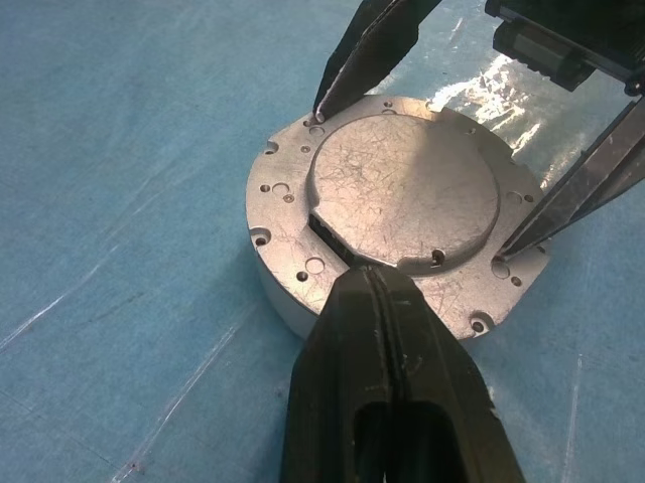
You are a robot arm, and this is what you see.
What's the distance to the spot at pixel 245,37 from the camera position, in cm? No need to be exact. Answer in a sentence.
The scene depth at the spot at pixel 245,37 is 23 cm.
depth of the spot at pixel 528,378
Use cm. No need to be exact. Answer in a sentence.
The z-distance from the camera to the spot at pixel 528,378 is 13 cm.
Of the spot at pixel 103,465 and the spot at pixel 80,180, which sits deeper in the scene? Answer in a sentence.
As for the spot at pixel 103,465 and the spot at pixel 80,180, the farther away is the spot at pixel 80,180.
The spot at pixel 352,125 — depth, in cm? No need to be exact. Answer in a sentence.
The z-distance from the camera to the spot at pixel 352,125 is 12 cm.
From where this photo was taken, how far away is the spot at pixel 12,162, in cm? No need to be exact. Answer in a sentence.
Along the camera's viewing axis, the spot at pixel 12,162 is 17 cm out.
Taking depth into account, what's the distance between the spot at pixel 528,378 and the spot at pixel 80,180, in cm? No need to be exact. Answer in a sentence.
Going straight from the spot at pixel 528,378 to the spot at pixel 80,180 covers 19 cm.
